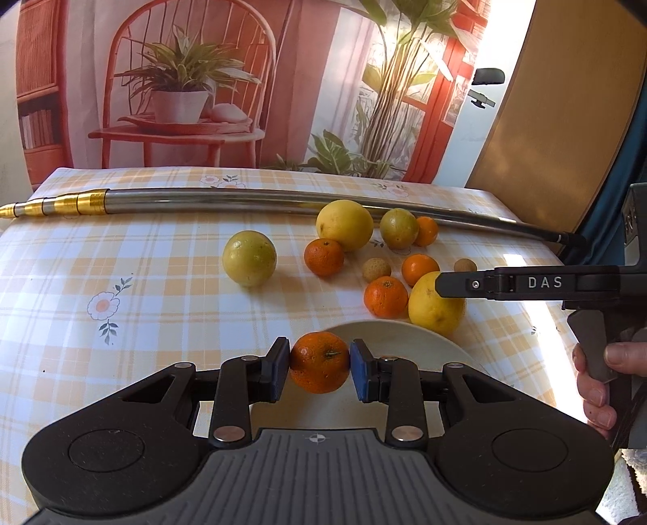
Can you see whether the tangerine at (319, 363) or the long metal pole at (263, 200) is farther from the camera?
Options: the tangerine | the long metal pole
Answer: the long metal pole
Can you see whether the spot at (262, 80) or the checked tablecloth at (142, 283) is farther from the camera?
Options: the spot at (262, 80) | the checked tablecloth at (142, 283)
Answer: the spot at (262, 80)
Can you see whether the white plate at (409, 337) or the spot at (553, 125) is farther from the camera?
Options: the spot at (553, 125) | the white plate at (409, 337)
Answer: the spot at (553, 125)
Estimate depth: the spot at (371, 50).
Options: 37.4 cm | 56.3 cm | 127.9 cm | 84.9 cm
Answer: 56.3 cm
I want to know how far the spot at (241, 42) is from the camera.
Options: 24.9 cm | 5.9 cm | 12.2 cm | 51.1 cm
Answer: 51.1 cm
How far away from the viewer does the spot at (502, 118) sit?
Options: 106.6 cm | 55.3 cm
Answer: 55.3 cm
